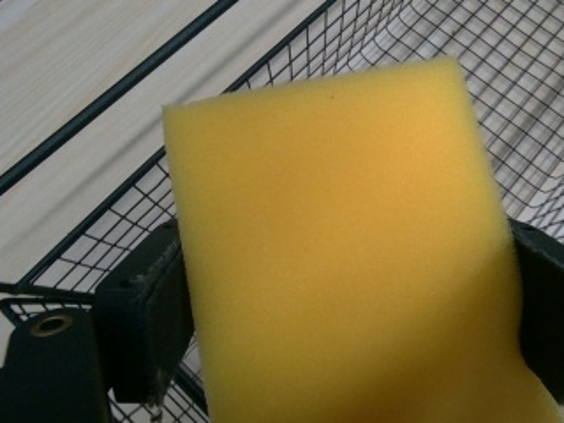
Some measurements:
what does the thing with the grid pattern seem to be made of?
dark metal wire
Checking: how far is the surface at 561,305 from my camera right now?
Around 0.067 metres.
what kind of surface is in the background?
a pale, wood-look surface
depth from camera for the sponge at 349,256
Around 0.076 metres.
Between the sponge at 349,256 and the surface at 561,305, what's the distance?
Around 0.040 metres.
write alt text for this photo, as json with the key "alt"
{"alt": "a yellow sponge held between dark gripper fingers over a black wire basket"}
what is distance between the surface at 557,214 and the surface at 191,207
Around 0.213 metres.
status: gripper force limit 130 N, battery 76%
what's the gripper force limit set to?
the gripper force limit is 130 N.
